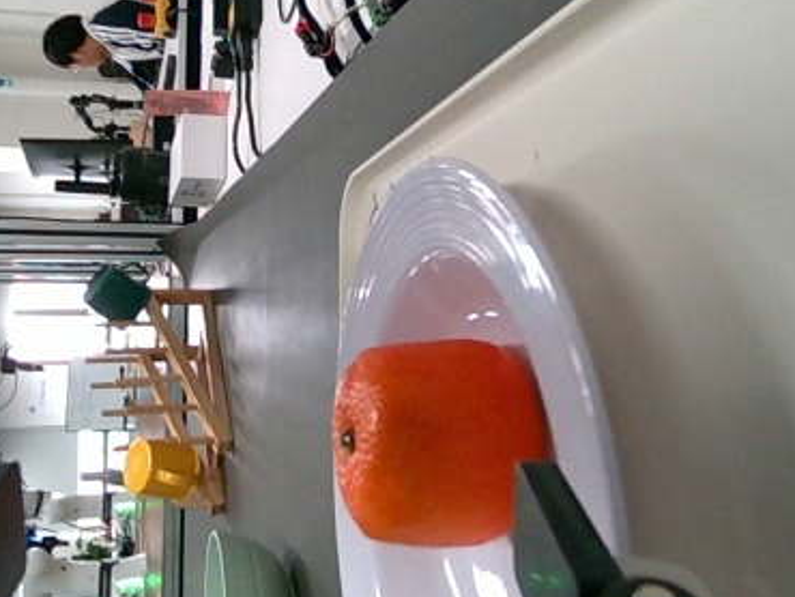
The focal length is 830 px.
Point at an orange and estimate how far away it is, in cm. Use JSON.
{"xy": [437, 419], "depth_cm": 25.1}
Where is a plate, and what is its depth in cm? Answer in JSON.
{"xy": [456, 263], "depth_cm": 30.1}
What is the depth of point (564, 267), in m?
0.253
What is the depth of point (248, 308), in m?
0.865
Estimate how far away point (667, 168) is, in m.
0.207
